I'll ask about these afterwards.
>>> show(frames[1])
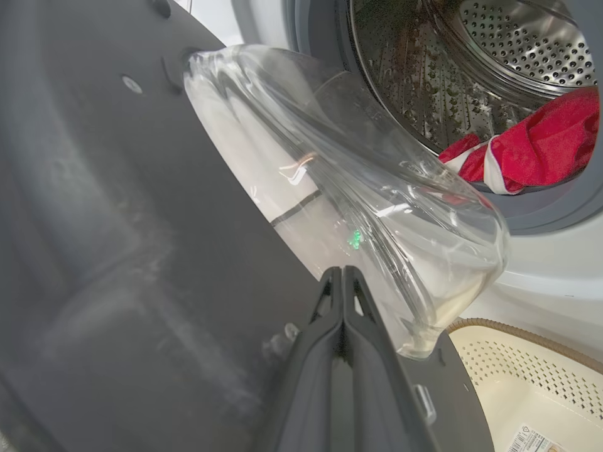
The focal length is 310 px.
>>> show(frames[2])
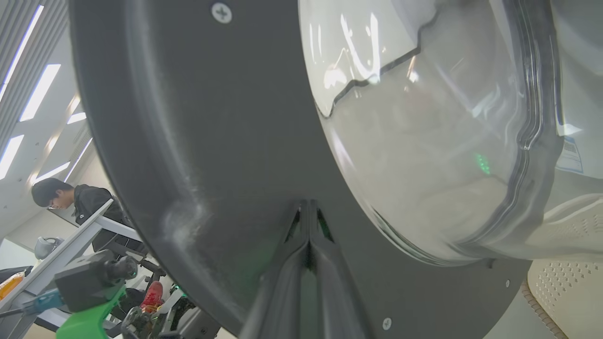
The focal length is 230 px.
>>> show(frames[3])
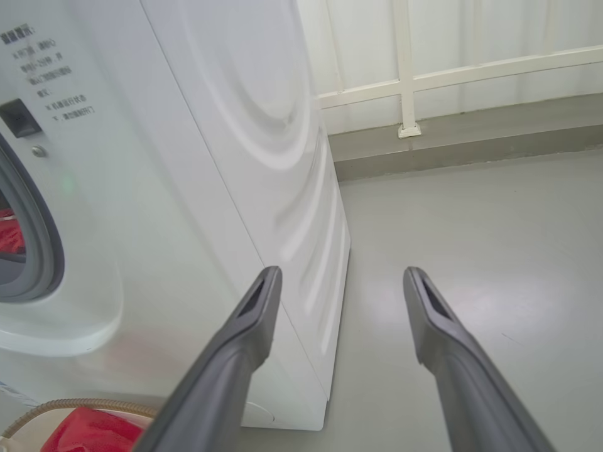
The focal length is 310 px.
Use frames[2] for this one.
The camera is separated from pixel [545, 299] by 0.355 meters.
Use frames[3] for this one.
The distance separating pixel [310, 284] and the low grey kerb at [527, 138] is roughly 0.802 meters.
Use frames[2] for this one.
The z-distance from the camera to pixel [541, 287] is 0.347 meters.
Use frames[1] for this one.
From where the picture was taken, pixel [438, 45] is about 0.484 meters away.
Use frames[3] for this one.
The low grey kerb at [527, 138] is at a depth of 0.796 meters.
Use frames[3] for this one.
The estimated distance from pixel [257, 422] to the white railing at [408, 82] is 0.902 meters.
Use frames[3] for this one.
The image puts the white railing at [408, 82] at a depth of 0.870 meters.
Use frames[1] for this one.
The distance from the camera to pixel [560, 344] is 0.346 meters.
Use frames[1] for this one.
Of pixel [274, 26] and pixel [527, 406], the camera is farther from pixel [527, 406].
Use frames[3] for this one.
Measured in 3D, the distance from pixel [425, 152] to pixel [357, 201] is 0.257 meters.
